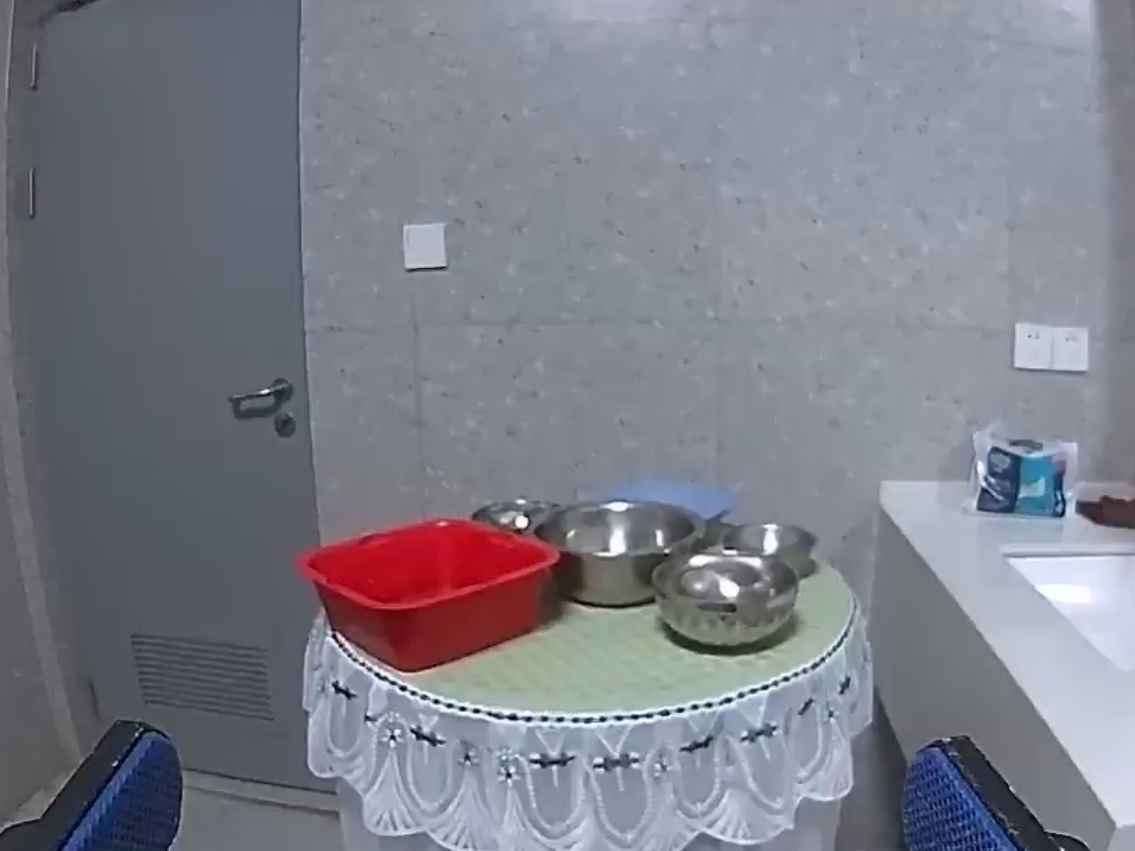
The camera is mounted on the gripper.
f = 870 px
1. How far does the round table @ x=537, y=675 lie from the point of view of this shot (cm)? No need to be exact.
79 cm.
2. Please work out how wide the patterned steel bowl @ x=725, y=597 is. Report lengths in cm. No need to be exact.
14 cm.
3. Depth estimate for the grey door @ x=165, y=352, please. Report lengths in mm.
1879 mm.
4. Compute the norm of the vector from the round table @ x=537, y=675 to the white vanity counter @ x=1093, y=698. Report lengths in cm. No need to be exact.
59 cm.
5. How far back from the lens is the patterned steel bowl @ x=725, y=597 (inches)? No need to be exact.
32 in.
